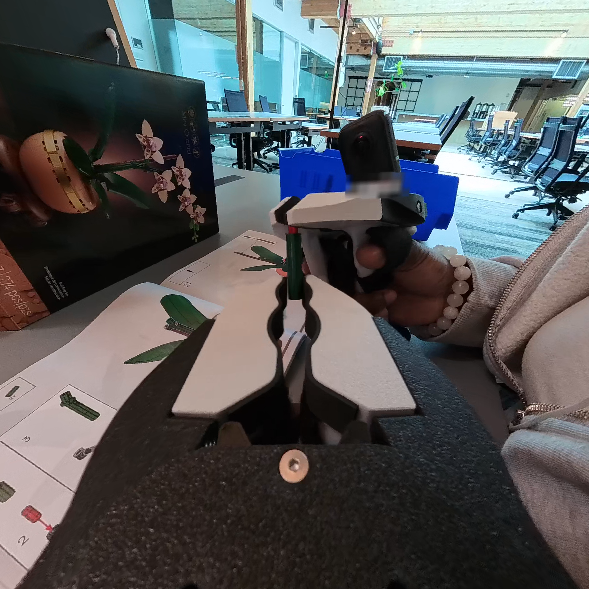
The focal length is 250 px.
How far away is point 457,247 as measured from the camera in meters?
0.431

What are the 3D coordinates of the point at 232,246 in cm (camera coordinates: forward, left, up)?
(36.9, 9.2, 7.1)

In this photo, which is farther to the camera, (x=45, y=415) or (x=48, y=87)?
(x=48, y=87)

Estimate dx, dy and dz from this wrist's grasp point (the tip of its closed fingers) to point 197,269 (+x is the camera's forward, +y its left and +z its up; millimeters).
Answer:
(163, 121, 22)

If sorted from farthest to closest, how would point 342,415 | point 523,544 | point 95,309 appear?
point 95,309, point 342,415, point 523,544

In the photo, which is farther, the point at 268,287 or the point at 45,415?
the point at 45,415

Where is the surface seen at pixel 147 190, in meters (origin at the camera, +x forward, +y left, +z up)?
(0.273, 0.163, 0.115)

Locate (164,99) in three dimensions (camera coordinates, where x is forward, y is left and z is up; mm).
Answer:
(257, 135, 203)

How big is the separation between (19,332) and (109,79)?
23.0 centimetres

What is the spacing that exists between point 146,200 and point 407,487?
1.074 feet

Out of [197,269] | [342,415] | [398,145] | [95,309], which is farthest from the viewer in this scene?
[398,145]

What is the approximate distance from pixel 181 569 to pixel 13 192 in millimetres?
267

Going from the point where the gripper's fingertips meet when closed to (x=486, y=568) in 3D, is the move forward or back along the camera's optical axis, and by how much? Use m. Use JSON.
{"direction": "back", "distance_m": 0.106}

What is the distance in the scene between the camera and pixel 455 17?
4.640m

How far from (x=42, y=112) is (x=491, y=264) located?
0.363 m

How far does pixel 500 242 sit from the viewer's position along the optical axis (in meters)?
2.299

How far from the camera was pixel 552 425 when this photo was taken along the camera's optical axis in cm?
12.7

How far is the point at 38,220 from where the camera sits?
0.201m

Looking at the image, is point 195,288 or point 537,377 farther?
point 195,288

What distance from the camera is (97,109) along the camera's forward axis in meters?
0.211

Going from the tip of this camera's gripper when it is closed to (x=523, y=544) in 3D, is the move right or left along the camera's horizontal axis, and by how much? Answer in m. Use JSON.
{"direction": "right", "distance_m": 0.039}

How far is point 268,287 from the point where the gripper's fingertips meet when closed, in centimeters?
3.3

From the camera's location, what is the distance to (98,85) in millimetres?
207

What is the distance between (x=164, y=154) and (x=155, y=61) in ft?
19.090

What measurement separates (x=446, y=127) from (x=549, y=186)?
1.763m

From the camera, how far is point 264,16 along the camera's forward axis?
4.513m

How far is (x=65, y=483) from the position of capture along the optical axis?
0.432 ft
